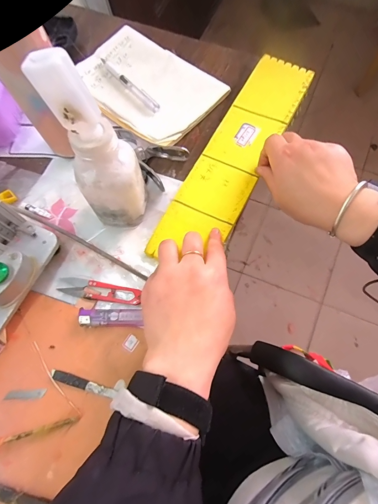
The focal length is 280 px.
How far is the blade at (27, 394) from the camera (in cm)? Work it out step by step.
Endpoints: (4, 396), (45, 394)
Actual size ≈ 4.2 cm
Apparent size = sqrt((45 - 4)^2 + (396 - 394)^2) = 41 px
Distance = focal length * actual size / apparent size = 280 * 4.2 / 41 = 28.7 cm
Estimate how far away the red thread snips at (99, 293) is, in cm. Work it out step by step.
Endpoints: (60, 280), (141, 296)
Actual size ≈ 9.5 cm
Apparent size = sqrt((141 - 60)^2 + (296 - 280)^2) = 83 px
Distance = focal length * actual size / apparent size = 280 * 9.5 / 83 = 32.0 cm
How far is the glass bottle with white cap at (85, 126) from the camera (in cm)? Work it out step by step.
Endpoints: (48, 48), (133, 227)
Actual size ≈ 19.3 cm
Apparent size = sqrt((133 - 48)^2 + (227 - 48)^2) = 198 px
Distance = focal length * actual size / apparent size = 280 * 19.3 / 198 = 27.3 cm
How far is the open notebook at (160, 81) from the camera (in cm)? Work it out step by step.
Endpoints: (90, 55), (200, 121)
Actual size ≈ 18.8 cm
Apparent size = sqrt((200 - 90)^2 + (121 - 55)^2) = 128 px
Distance = focal length * actual size / apparent size = 280 * 18.8 / 128 = 41.1 cm
